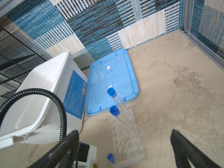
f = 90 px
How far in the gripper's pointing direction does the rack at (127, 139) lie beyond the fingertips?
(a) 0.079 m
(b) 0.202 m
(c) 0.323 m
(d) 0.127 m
(d) 0.127 m

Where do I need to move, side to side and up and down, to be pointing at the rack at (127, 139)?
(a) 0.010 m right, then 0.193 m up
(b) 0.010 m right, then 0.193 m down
(b) 0.010 m right, then 0.193 m down

